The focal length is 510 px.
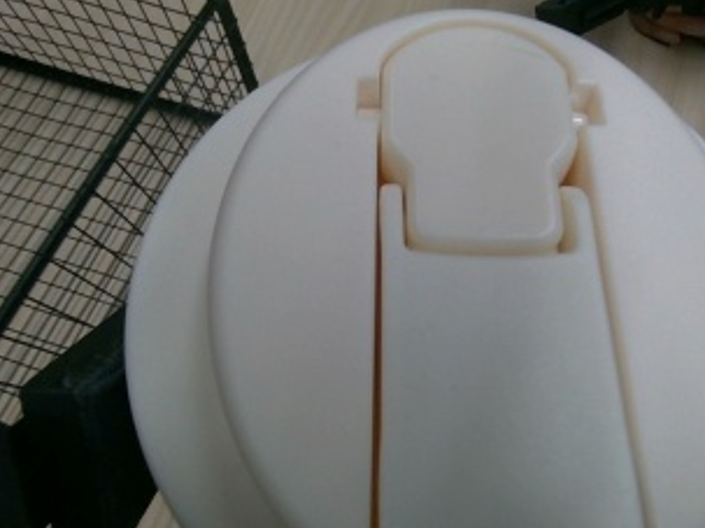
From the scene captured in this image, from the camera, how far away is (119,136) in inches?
6.93

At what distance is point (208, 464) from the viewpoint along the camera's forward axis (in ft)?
0.21

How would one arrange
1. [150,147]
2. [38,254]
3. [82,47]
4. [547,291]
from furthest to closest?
1. [82,47]
2. [150,147]
3. [38,254]
4. [547,291]

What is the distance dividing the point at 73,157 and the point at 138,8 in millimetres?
118

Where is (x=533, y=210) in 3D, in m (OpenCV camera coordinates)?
(0.023, -0.007, 0.063)

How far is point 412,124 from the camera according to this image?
0.232 feet

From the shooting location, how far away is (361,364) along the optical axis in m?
0.06

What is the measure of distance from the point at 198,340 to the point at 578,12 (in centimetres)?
23.8

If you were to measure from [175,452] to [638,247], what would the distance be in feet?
0.21

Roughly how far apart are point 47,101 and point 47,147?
3.3 centimetres

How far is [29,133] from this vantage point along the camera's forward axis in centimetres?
30.9

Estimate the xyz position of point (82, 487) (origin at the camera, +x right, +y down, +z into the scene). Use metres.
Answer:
(-0.035, 0.029, 0.068)

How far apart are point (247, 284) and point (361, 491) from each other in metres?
0.03

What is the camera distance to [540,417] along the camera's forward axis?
0.174 ft

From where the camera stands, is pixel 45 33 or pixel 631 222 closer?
pixel 631 222

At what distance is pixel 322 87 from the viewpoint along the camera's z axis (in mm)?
76

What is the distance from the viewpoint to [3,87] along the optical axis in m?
0.32

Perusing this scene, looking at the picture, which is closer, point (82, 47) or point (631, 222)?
point (631, 222)

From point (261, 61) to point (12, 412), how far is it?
0.762 feet

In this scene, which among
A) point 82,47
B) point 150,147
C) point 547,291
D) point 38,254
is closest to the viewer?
point 547,291

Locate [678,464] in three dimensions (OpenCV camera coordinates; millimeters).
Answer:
(35, 21, 51)

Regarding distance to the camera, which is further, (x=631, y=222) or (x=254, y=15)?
(x=254, y=15)

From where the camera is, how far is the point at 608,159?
0.217ft
